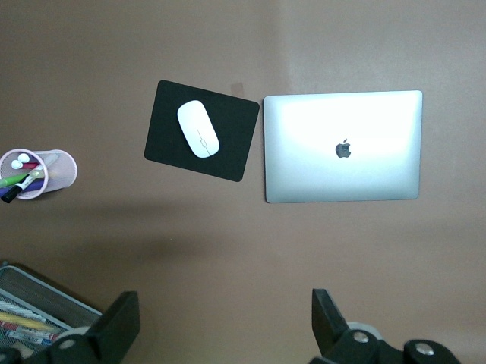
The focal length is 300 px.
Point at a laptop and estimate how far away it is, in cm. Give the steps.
Location: (338, 147)
Opposite edges: (264, 148), (420, 144)
Apparent span = sqrt((420 - 264)^2 + (148 - 144)^2) = 156 px
Physical span ≈ 30.0 cm
Distance from the camera = focal length * physical span / apparent span = 300 * 30.0 / 156 = 57.7 cm
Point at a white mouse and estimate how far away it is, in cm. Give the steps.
Location: (193, 117)
Opposite edges: (186, 103), (209, 155)
Apparent span = sqrt((209 - 186)^2 + (155 - 103)^2) = 57 px
Physical span ≈ 10.9 cm
Distance from the camera = focal length * physical span / apparent span = 300 * 10.9 / 57 = 57.4 cm
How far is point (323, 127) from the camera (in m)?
0.570
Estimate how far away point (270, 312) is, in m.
0.631
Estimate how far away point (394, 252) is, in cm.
60.1
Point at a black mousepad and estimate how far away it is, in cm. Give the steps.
Location: (233, 115)
Opposite edges: (151, 119), (250, 142)
Apparent span = sqrt((250 - 151)^2 + (142 - 119)^2) = 102 px
Physical span ≈ 20.5 cm
Distance from the camera = focal length * physical span / apparent span = 300 * 20.5 / 102 = 60.3 cm
